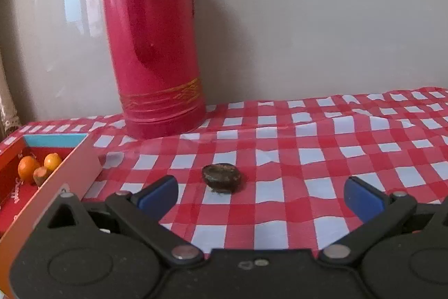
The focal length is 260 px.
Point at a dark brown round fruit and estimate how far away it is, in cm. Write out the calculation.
Position in the image: (223, 178)
Opposite edges: (202, 178), (241, 178)
Size in pixels = 241 - 202 = 39 px
Actual size ≈ 4.1 cm
Distance from the camera = focal length * actual size / size in pixels = 260 * 4.1 / 39 = 27.3 cm
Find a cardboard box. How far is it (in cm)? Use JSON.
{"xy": [66, 145], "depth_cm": 29.0}
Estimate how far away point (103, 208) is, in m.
0.08
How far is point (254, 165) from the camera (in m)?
0.31
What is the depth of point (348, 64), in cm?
49.5
